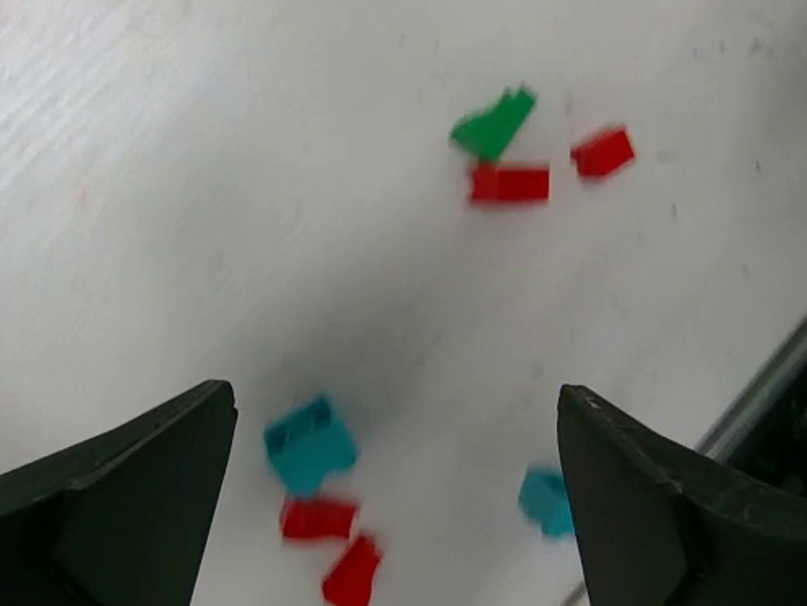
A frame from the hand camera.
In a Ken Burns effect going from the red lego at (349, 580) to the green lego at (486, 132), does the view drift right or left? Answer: right
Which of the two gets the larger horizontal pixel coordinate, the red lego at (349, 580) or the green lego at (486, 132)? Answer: the green lego
